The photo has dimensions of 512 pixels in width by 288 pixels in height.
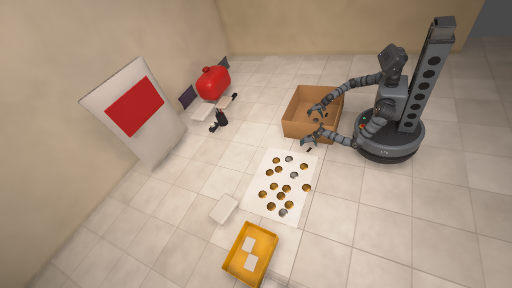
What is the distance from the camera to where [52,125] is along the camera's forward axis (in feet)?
5.137

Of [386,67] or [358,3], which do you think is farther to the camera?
[358,3]

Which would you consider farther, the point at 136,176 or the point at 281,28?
the point at 281,28

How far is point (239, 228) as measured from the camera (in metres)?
1.515

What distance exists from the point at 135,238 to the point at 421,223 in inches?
78.30

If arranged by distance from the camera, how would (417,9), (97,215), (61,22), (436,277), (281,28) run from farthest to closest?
(281,28) > (417,9) > (97,215) > (61,22) > (436,277)

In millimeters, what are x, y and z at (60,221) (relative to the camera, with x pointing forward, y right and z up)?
(1711, -1577, -625)

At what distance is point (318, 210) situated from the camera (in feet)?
4.823

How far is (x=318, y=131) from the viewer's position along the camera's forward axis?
1.561 metres

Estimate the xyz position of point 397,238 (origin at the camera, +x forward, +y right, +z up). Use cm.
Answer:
(125.6, 83.8, -56.0)

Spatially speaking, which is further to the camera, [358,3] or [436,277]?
[358,3]

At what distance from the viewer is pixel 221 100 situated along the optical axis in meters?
2.538

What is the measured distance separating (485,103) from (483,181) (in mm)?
800

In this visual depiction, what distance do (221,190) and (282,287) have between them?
82.2 centimetres

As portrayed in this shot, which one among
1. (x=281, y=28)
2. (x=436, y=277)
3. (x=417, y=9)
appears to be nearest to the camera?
(x=436, y=277)

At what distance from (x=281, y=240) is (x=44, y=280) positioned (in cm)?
181.4

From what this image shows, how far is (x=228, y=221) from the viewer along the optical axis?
5.146ft

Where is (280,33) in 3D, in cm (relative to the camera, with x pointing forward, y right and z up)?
(279.1, 32.2, 145.4)

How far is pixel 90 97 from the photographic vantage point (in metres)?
1.477

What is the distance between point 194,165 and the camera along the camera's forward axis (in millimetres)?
2015

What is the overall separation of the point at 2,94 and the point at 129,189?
1.076 meters

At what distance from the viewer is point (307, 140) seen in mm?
1671

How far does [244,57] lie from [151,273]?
2900mm
